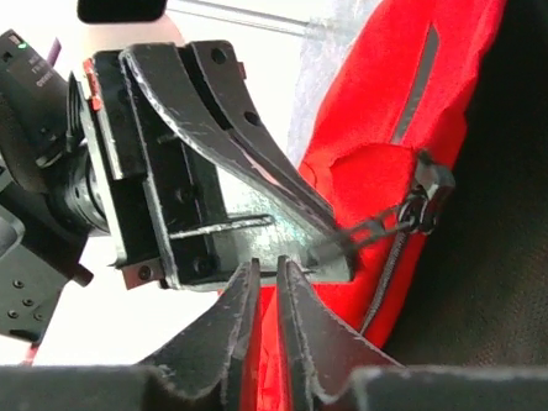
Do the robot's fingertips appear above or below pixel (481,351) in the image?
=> above
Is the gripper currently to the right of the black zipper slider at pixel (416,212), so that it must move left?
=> nope
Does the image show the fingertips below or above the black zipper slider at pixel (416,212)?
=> below
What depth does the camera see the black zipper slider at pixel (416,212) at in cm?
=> about 14.2 centimetres
